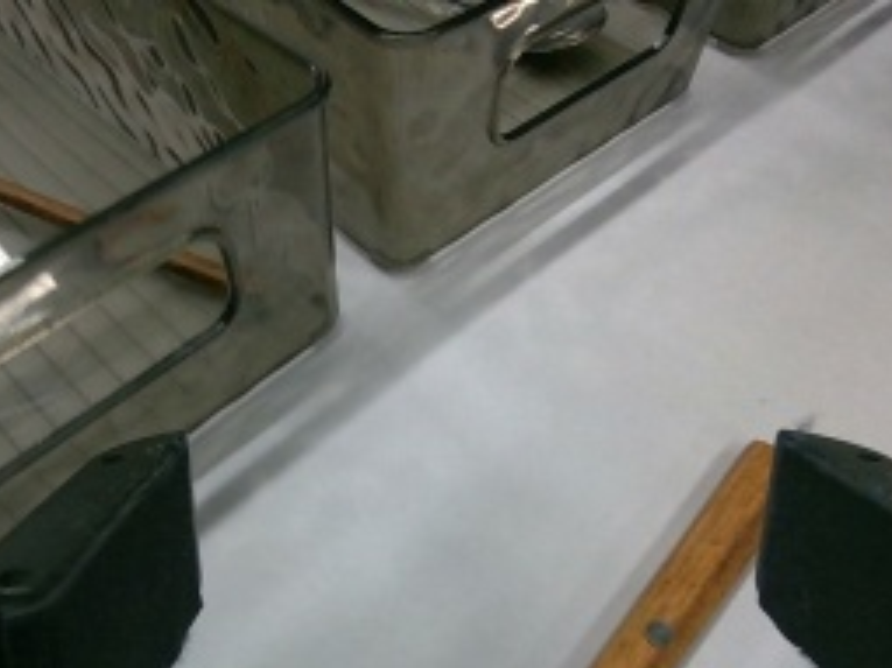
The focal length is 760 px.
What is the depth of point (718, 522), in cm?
17.8
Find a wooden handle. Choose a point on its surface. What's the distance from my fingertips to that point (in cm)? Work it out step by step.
Where the fingertips would meet: at (483, 470), depth ≈ 11.4 cm
Wooden handle: at (652, 638), depth ≈ 16.3 cm
Ahead = object depth − fingertip depth = 16.3 − 11.4 = 4.9 cm
Right of the fingertips ≈ 4.1 cm
Down from the fingertips ≈ 3.9 cm
Distance = √(ahead² + right² + down²) = √(4.9² + 4.1² + 3.9²) = 7.5 cm
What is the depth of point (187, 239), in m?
0.150
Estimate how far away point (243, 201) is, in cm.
15.6
